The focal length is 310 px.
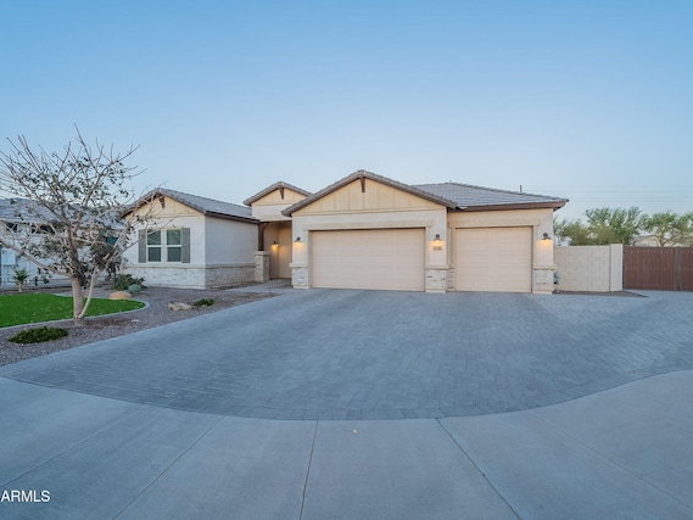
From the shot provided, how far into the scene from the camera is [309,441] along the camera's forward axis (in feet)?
9.86

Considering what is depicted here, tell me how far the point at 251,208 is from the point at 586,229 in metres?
28.3

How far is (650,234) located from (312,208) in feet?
104

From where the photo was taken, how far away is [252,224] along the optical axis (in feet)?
64.5

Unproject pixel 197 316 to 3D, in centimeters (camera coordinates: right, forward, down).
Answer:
(-432, 925, 163)

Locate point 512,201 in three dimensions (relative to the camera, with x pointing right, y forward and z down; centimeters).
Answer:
(732, 1376, -259)

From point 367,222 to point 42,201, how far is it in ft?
36.0

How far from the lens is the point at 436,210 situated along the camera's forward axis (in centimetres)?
1393

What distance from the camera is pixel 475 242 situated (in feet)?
47.4

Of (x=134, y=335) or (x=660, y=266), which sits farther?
(x=660, y=266)

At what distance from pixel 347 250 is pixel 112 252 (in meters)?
9.30

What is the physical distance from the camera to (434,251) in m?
13.8

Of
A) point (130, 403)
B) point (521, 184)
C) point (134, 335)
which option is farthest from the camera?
point (521, 184)

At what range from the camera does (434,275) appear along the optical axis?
1389cm

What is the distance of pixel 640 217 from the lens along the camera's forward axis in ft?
89.2

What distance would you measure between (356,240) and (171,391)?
11.8 m

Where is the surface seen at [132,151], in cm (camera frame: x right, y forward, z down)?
(-570, 849, -289)

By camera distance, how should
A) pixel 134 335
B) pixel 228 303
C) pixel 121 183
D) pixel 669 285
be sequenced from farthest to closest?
pixel 669 285 > pixel 228 303 > pixel 121 183 > pixel 134 335

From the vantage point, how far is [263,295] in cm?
1363

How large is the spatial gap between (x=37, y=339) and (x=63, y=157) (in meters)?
4.44

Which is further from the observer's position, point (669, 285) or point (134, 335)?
point (669, 285)

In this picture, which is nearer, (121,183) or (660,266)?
(121,183)

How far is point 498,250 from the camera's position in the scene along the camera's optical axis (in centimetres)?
1420
